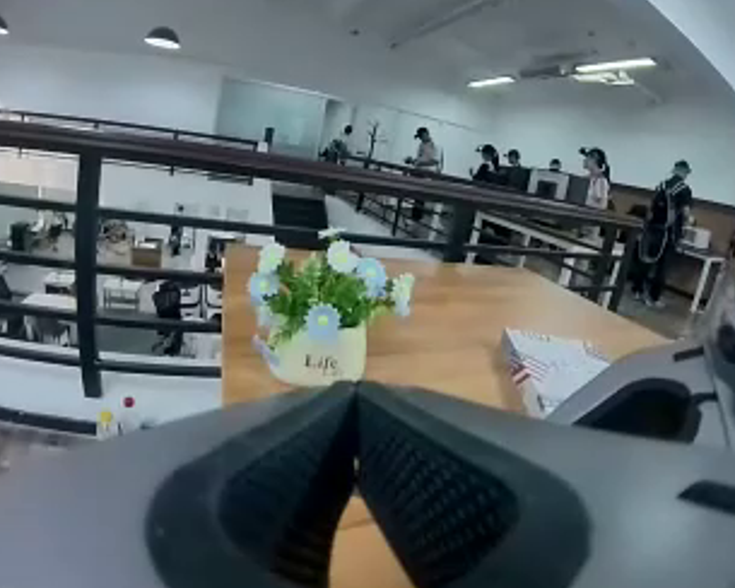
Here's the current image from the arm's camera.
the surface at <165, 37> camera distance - 12.7 feet.
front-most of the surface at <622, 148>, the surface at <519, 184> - The surface at <519, 184>.
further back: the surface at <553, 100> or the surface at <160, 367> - The surface at <553, 100>.
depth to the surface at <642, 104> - 12.8 feet.
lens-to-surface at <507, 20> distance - 12.4 feet.
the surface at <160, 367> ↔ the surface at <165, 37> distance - 16.9 feet.
